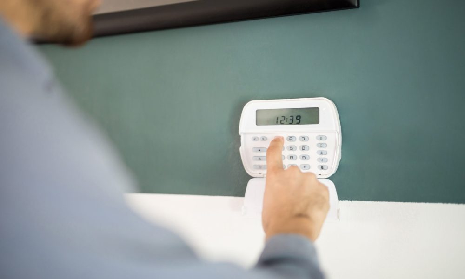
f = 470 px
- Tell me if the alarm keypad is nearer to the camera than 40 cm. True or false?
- false
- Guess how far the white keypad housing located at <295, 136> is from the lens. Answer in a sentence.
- The estimated depth of the white keypad housing located at <295, 136> from the camera is 72.5 cm.
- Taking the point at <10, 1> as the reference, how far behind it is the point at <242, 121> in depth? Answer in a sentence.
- From the viewpoint, the point at <242, 121> is farther than the point at <10, 1> by approximately 25.9 cm.
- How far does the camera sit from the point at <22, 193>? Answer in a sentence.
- In this image, the depth of the point at <22, 193> is roughly 39.0 cm.
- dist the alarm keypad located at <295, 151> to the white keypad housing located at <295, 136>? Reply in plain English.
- Straight-line distance, the alarm keypad located at <295, 151> to the white keypad housing located at <295, 136>: 2.2 cm.
